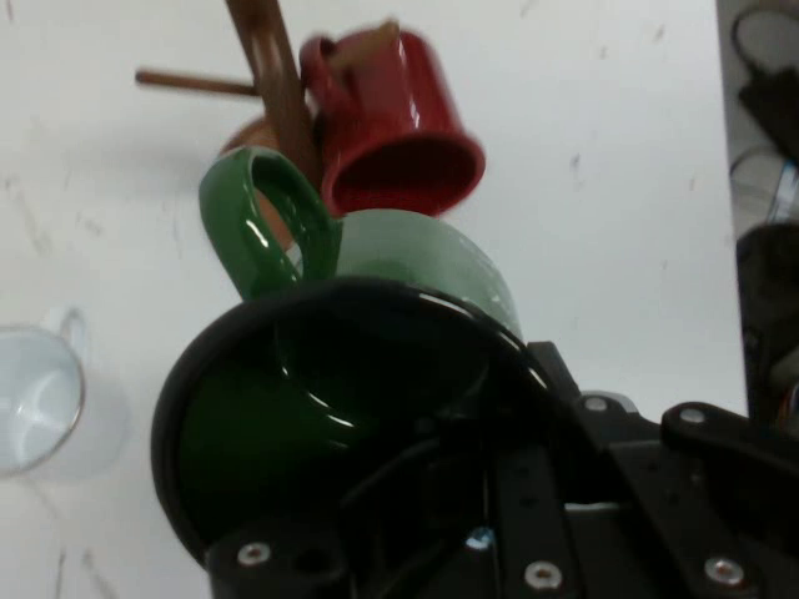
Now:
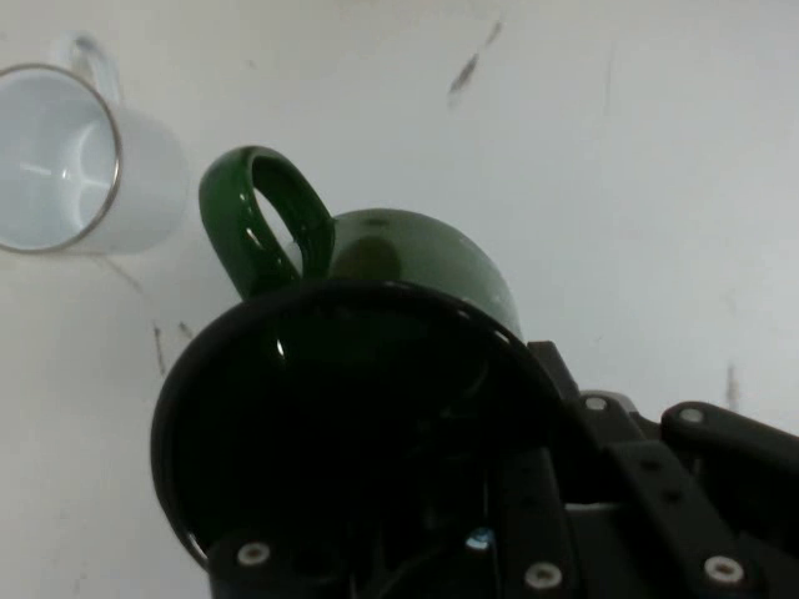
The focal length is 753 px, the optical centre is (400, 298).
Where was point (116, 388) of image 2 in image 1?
out of view
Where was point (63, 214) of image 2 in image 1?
[9, 444]
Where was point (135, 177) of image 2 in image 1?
[87, 423]
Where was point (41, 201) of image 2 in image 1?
out of view
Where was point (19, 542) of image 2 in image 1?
out of view
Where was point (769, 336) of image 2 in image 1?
out of view
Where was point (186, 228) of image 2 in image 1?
[113, 468]
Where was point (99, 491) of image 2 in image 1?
out of view
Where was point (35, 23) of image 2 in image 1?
[31, 283]
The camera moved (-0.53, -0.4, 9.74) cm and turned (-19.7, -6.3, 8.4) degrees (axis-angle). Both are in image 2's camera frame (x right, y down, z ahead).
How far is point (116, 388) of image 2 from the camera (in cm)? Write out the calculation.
In image 1: out of view, so can't triangulate
Depth by eye ~ 42.1 cm
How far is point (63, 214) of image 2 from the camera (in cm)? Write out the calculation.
In image 1: (9, 444)
Lens distortion: small
With the camera's turn undone = (9, 444) rotated by (19.7, 6.3, -8.4) degrees = (120, 229)
Shift in x = 120 - 63 = 57 px
Pixels from centre = 120 - 400 = -280 px
Depth = (focal length * move right - pixels from centre * move ahead) / shift = (753 * (-0.53) - (-280) * 9.74) / 57 = (-399.09 - (-2727.2)) / 57 = 2328.11 / 57 = 40.8 cm
